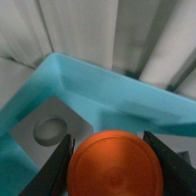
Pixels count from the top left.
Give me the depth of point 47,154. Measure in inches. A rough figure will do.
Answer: 8 inches, roughly.
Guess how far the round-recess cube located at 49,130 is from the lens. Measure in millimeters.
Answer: About 228 millimeters from the camera.
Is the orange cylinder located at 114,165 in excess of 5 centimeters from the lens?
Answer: Yes
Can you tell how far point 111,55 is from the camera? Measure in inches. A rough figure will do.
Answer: Somewhere near 10 inches.
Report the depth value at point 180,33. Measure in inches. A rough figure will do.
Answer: I'd estimate 7 inches.
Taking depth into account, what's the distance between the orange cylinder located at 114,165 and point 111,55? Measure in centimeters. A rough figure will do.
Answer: That's roughly 21 centimeters.
